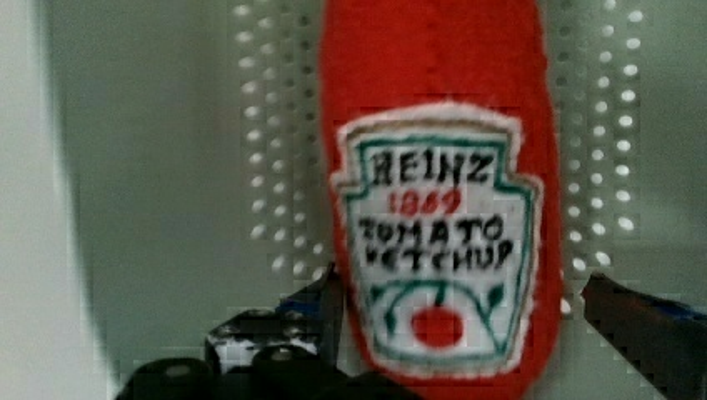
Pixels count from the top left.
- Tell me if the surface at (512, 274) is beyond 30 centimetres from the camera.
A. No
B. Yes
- A
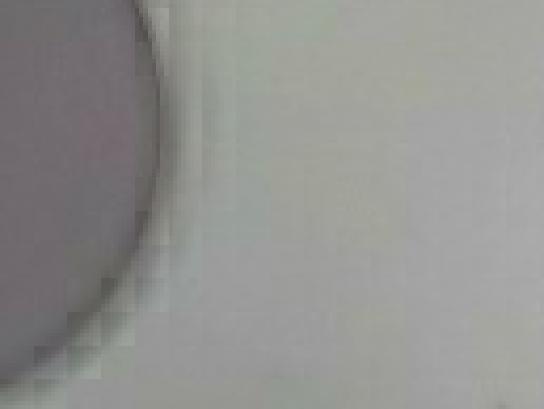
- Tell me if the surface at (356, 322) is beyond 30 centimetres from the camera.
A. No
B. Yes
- B
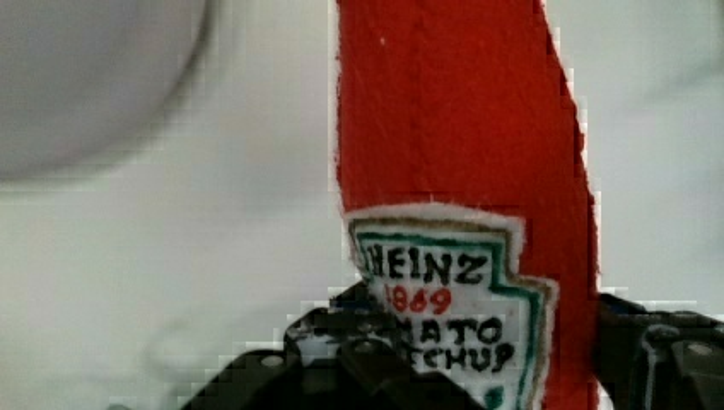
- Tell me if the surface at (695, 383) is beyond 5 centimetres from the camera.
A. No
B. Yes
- B
